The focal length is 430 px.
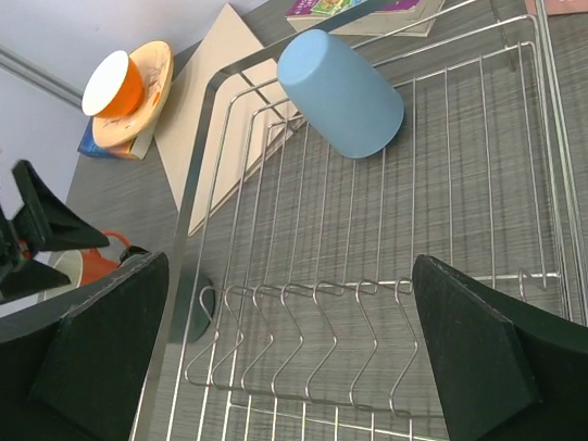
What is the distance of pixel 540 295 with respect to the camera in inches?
11.59

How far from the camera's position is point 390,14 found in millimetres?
427

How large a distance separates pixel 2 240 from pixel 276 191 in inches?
10.83

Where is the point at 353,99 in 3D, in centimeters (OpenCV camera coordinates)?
(4.7, -9.6, 33.5)

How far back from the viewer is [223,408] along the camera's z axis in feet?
1.401

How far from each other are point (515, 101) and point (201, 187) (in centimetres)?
38.0

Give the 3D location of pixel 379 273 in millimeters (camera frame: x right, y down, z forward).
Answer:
(75, 46, 374)

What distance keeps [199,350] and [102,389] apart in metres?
0.390

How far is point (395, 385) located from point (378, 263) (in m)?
0.101

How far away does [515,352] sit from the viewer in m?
0.079

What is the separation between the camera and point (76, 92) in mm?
896

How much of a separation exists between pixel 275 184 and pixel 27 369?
423mm

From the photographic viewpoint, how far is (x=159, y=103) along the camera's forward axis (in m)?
0.643

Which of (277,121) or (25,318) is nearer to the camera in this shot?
(25,318)

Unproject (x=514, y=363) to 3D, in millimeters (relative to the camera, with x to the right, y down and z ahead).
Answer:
(41, 27, 79)

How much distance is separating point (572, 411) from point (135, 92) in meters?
0.704

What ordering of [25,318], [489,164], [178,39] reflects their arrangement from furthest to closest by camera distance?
[178,39], [489,164], [25,318]

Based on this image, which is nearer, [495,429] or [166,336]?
[495,429]

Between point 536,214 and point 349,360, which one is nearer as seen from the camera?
point 536,214

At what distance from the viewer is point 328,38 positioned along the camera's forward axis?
319 millimetres

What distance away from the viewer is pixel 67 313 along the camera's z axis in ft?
0.289

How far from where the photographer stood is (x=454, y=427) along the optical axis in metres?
0.109

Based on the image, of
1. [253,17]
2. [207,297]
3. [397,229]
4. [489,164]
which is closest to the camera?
[489,164]
